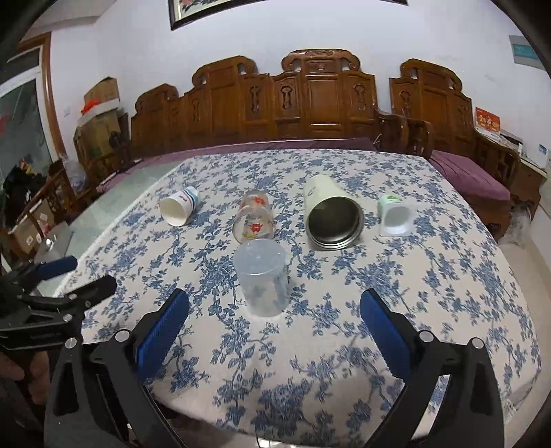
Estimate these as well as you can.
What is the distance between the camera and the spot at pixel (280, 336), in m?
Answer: 0.225 m
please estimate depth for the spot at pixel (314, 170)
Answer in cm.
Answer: 57.9 cm
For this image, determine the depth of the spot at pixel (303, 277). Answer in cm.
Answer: 29.0 cm
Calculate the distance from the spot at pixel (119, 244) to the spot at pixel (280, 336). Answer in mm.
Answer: 427 mm
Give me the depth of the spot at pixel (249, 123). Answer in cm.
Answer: 134.1 cm
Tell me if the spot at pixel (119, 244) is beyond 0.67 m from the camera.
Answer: no
